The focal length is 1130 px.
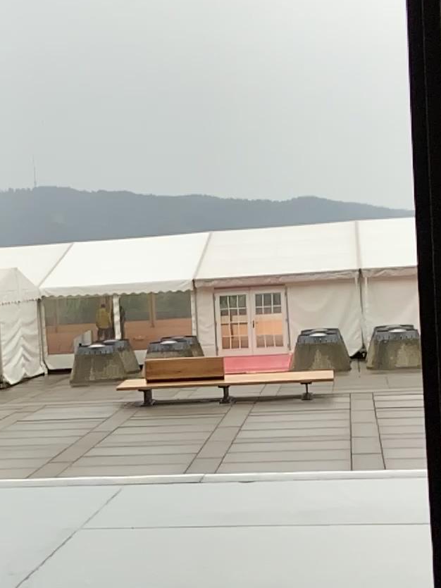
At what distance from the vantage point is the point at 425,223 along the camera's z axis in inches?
76.5

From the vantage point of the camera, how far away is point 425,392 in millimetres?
1975

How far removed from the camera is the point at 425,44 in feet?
6.38

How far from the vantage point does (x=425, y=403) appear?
1.99m
